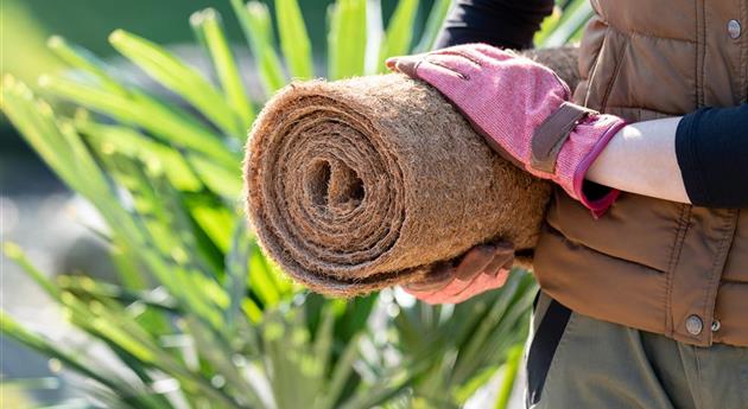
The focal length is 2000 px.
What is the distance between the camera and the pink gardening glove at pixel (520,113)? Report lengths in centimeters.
around 168.2 centimeters
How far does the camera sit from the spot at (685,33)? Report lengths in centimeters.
around 165.6 centimeters
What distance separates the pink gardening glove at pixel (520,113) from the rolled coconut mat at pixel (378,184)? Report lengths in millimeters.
around 134 millimeters
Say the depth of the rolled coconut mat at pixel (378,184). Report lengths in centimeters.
around 167.8 centimeters
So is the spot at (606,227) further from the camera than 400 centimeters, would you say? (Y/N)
N
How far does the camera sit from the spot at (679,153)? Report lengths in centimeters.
around 161.1 centimeters
